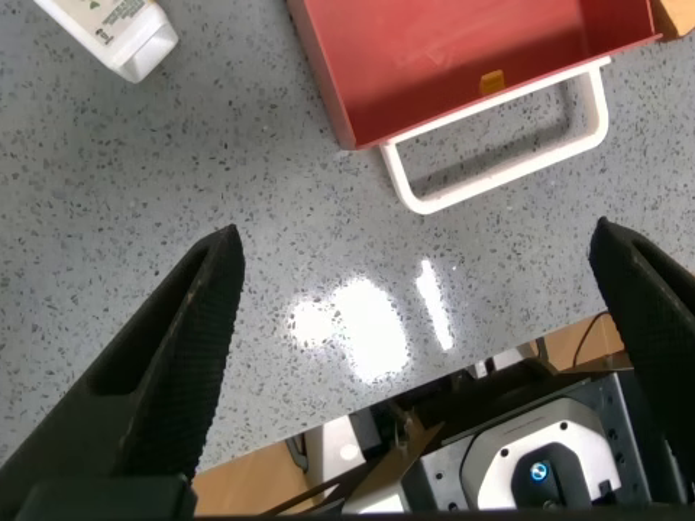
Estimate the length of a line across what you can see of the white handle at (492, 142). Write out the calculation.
Real size ≈ 15.0 cm
Edges: (392, 182), (604, 99)
Apparent size = √((604 - 392)² + (182 - 99)²) = 228 px
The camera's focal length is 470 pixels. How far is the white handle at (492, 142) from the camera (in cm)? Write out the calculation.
Depth = focal length · real size / apparent size = 470 · 15.0 / 228 = 30.9 cm
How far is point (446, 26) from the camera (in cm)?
30.6
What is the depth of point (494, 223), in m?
0.338
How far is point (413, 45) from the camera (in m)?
0.304
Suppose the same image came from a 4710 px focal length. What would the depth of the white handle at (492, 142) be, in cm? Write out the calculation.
Depth = focal length · real size / apparent size = 4710 · 15.0 / 228 = 309.9 cm
